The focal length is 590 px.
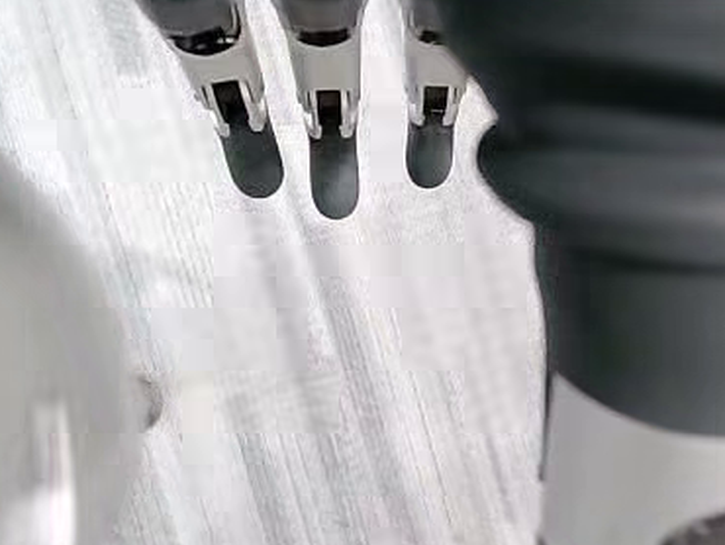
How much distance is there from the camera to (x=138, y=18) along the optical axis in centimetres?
57.3

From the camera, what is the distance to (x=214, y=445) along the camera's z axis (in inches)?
21.90

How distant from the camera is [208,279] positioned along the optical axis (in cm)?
57.2

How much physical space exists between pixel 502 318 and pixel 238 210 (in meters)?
0.343

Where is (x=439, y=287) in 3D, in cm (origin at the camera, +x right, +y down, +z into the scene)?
(9.0, 1.7, 68.7)

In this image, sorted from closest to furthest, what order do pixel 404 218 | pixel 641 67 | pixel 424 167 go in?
pixel 641 67
pixel 424 167
pixel 404 218

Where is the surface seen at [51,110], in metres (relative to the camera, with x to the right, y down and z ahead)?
(-0.275, -0.143, 0.529)

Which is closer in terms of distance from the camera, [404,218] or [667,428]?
[667,428]

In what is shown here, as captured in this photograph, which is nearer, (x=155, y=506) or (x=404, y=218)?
(x=155, y=506)

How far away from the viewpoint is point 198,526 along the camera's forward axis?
541 millimetres

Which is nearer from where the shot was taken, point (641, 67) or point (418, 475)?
point (641, 67)

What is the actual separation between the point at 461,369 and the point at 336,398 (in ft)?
0.532

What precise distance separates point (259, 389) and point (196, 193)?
20.1 centimetres

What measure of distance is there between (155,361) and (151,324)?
0.113ft

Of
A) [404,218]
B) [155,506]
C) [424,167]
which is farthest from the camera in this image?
[404,218]

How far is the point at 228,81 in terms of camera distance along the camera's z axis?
129 mm

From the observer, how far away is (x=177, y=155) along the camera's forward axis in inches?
22.60

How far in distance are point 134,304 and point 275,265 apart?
0.462ft

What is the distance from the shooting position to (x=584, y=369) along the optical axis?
61 millimetres

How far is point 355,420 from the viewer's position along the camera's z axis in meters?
0.624

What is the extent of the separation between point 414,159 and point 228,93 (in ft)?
0.201

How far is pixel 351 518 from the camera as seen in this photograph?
2.001 feet

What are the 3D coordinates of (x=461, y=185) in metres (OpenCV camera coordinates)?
(0.119, -0.105, 0.715)
